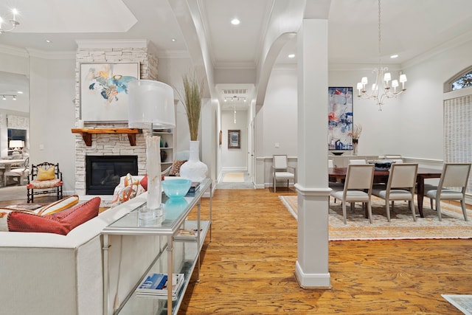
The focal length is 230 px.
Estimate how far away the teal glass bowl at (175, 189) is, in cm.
179.1
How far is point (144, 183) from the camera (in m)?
2.359
